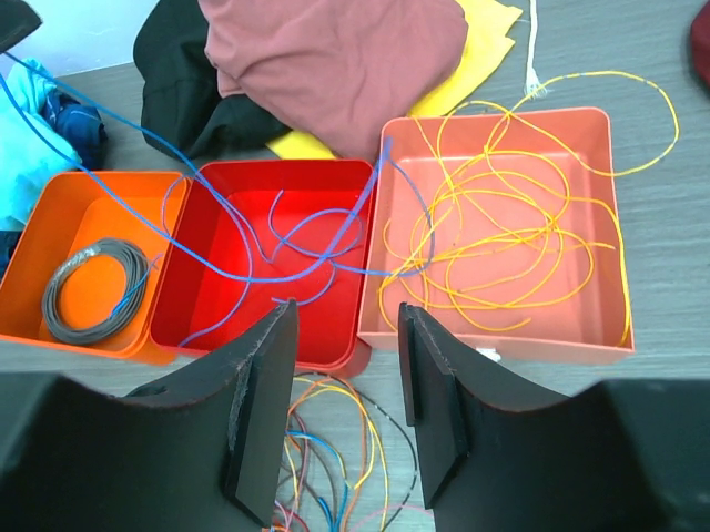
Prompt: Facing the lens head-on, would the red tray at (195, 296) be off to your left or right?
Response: Right.

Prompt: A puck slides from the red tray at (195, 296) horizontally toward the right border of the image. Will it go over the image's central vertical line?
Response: Yes.

